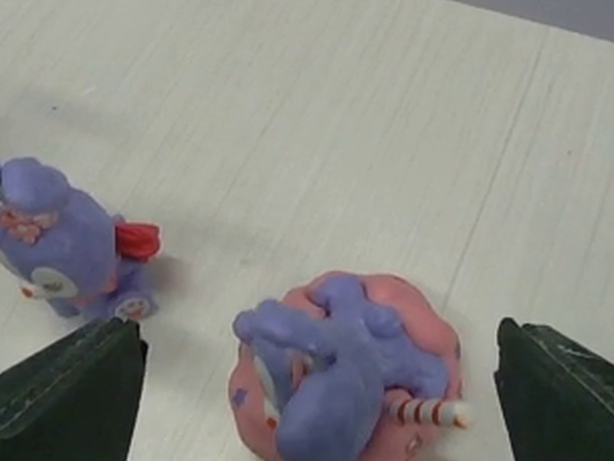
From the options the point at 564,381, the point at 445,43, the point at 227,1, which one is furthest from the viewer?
the point at 227,1

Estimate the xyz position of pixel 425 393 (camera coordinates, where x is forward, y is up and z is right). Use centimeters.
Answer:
(20.8, -4.2, 3.1)

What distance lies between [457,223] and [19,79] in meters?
0.17

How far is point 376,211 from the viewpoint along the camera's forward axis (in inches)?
10.22

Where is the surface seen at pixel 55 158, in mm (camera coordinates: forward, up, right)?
(283, 26, -89)

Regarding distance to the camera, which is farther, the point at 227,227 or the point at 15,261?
the point at 227,227

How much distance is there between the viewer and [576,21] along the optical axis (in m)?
0.56

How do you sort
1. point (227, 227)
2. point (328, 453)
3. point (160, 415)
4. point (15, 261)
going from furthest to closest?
point (227, 227) → point (160, 415) → point (15, 261) → point (328, 453)

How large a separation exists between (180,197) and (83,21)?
0.313ft

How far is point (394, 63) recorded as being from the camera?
11.31 inches

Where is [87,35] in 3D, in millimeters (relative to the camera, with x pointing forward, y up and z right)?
(309, 76, -86)

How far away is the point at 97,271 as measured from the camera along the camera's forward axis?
0.22m

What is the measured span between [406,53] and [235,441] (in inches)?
5.89

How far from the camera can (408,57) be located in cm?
28.8

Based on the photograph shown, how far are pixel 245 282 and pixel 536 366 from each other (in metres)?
0.15

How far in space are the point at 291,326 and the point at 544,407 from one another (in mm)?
84

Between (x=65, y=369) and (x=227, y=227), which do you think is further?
(x=227, y=227)

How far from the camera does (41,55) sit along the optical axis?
306 millimetres

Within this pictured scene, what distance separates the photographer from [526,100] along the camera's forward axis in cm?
27.4

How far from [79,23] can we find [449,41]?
14.5cm

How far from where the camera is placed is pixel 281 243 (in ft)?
0.84

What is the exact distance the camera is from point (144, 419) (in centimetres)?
23.5

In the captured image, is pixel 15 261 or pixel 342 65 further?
pixel 342 65
